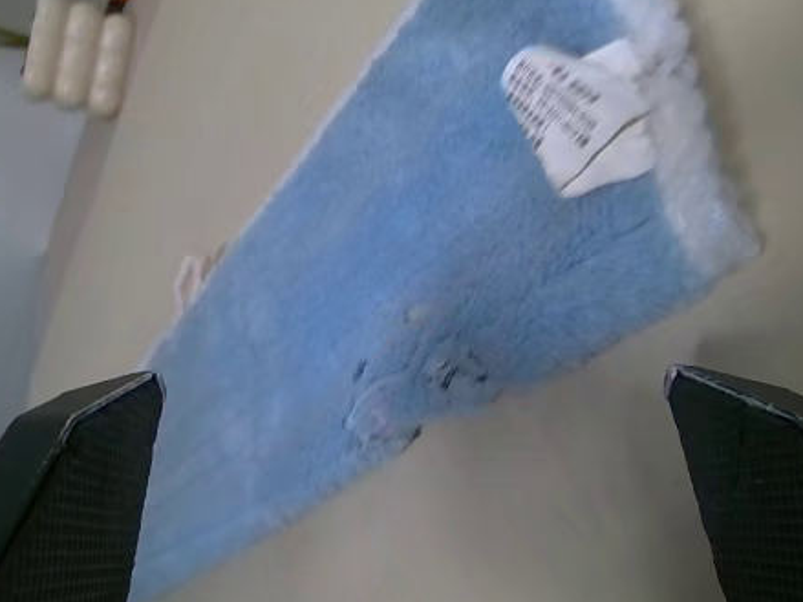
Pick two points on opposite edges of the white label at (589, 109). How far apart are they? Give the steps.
Physical span ≈ 2.3 cm
Opposite edges: (523, 131), (641, 93)
Span in the image = √((641 − 523)² + (131 − 93)²) = 124 px
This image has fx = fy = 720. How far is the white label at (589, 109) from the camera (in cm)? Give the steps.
Distance from the camera = focal length × physical span ÷ span in the image = 720 × 2.3 ÷ 124 = 13.4 cm
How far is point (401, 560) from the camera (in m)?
0.166
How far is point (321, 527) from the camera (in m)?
0.202
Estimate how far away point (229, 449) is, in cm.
25.6
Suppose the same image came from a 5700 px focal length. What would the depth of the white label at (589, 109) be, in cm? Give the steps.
Distance from the camera = focal length × physical span ÷ span in the image = 5700 × 2.3 ÷ 124 = 105.7 cm
